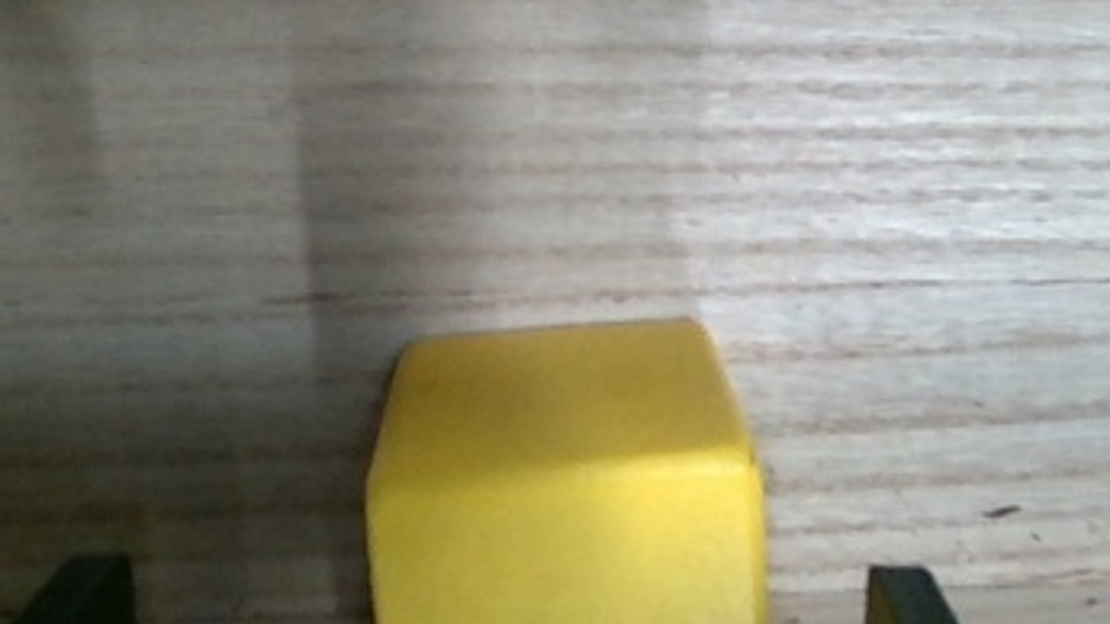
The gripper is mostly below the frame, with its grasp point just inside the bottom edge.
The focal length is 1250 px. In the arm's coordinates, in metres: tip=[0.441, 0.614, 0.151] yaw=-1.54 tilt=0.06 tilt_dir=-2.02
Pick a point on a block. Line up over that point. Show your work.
Block: pixel (571, 574)
Going straight down, the gripper lands at: (511, 596)
Offset right in the picture ≈ 0.007 m
Offset up in the picture ≈ 0.008 m
Picture right, in the arm's axes = (cos(yaw), sin(yaw)) = (cos(-1.54), sin(-1.54)) = (0.031, -1.000)
Picture up, in the arm's axes = (-sin(yaw), cos(yaw)) = (1.000, 0.031)
Move = offset right · picture right + offset up · picture up = 0.007 · (0.031, -1.000) + 0.008 · (1.000, 0.031) = (0.008, -0.007) m
Goal = tip + move = (0.441, 0.614) + (0.008, -0.007) = (0.449, 0.607) m
Distance to move = √(0.008² + (-0.007)²) = 0.011 m
Lined up to begin with (within 0.02 m)? 0.011 < 0.02, so yes
